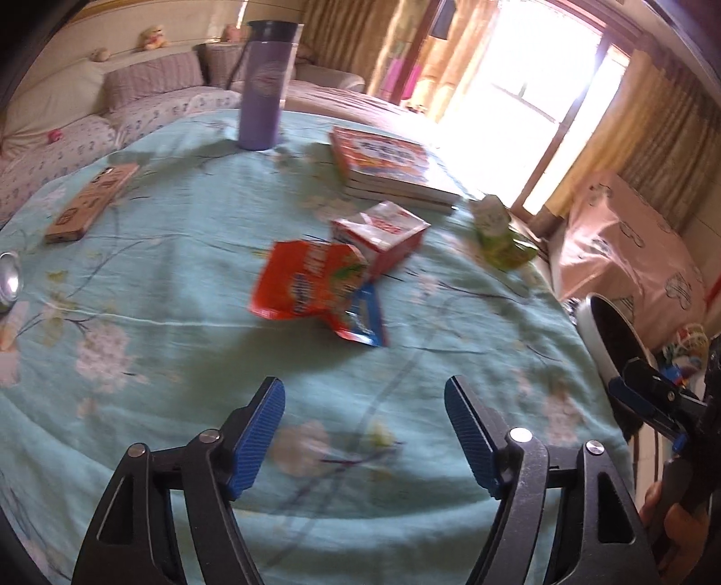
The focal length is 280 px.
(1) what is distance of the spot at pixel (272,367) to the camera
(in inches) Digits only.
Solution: 6.1
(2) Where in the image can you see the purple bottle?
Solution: (263,90)
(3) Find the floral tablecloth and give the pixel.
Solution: (180,360)
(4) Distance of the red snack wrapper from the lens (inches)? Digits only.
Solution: 6.6
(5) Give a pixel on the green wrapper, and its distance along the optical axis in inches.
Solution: (500,239), 12.2 inches
